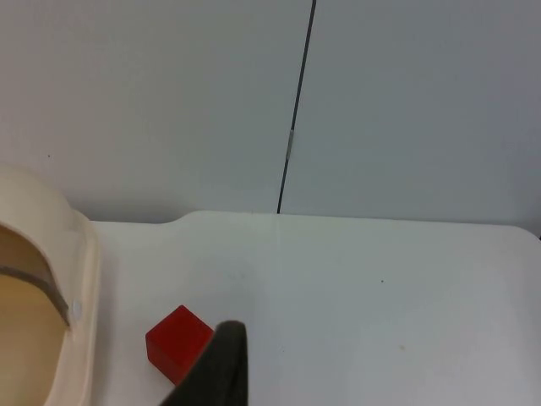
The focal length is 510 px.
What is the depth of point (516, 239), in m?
0.730
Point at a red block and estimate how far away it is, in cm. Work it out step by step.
Pixel: (176, 341)
Edges: (155, 367), (197, 317)
Apparent span = √((197 − 155)² + (367 − 317)²) = 65 px
Physical span ≈ 6.5 cm
Distance = focal length × physical span ÷ apparent span = 510 × 6.5 ÷ 65 = 51.0 cm
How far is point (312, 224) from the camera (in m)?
0.705
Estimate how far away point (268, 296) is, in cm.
61.0
